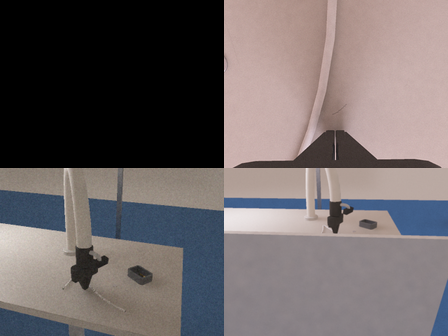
point x=382, y=107 observed depth:
13 cm
point x=235, y=129 depth from viewpoint:
13 cm
sensor-to-point x=245, y=35 distance:
12 cm
depth reading for point x=251, y=105:
13 cm
point-to-point distance point x=245, y=35–point x=295, y=141:
9 cm
point x=389, y=21 range from camera:
12 cm
